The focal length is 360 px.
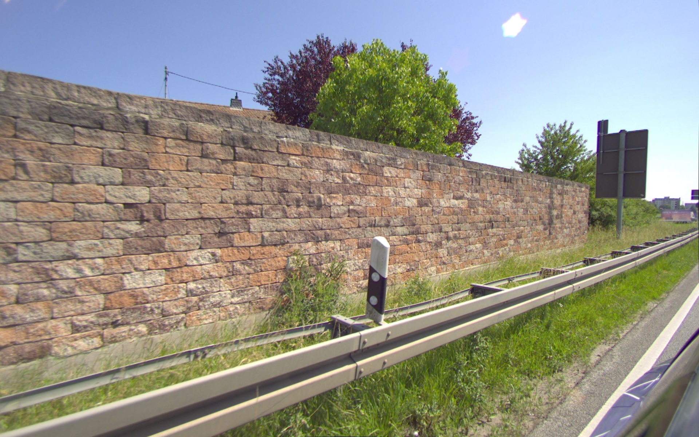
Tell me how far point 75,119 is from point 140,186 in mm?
695

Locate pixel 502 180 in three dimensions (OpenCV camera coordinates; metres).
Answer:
(3.68, -0.77, 8.45)

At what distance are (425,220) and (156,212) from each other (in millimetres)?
4377

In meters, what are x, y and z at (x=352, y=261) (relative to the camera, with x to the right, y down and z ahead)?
(0.12, 0.65, 5.21)

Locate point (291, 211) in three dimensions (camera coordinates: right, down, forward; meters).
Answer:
(-0.66, -0.03, 4.46)

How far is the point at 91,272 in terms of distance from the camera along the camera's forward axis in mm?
3082

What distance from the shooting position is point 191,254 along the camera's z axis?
365 centimetres

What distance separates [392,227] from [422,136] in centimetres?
265

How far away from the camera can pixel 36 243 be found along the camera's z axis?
2819mm

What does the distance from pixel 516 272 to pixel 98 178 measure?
267 inches

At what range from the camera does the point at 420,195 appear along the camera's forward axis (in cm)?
625

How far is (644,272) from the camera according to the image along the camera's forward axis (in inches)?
312

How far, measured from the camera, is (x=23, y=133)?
108 inches

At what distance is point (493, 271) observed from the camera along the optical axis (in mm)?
7543

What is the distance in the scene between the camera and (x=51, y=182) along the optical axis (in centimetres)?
286

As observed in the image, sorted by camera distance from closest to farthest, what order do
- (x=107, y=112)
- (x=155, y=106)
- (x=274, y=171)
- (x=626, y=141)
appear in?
(x=107, y=112), (x=155, y=106), (x=274, y=171), (x=626, y=141)

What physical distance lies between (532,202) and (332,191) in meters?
7.11

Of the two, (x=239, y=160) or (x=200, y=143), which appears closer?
(x=200, y=143)

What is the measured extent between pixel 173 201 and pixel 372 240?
2.91 meters

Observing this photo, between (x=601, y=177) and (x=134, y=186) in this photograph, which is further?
(x=601, y=177)

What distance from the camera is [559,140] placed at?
2430cm

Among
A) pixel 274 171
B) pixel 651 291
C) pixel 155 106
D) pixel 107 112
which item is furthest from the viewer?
pixel 651 291
